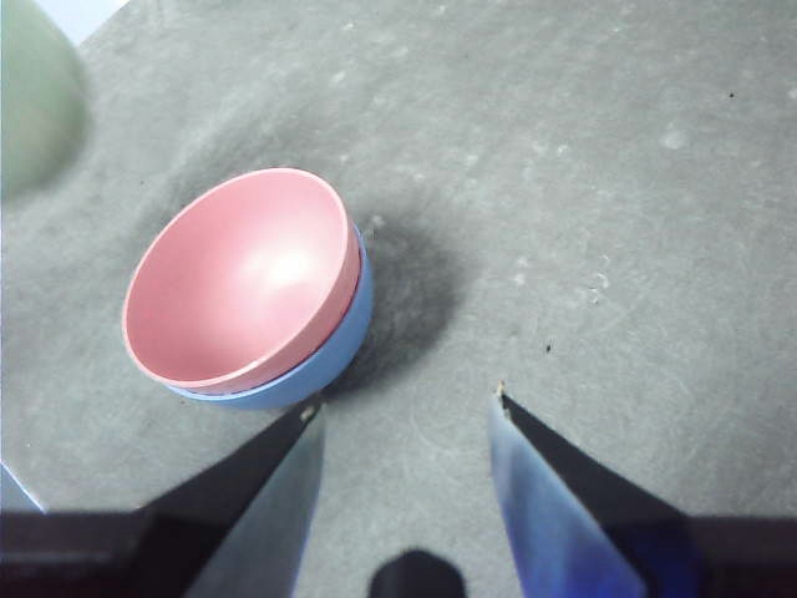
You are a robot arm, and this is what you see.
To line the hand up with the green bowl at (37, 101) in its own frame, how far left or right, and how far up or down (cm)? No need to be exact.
23 cm to the left / 6 cm up.
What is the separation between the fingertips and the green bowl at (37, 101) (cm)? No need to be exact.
Roughly 34 cm.
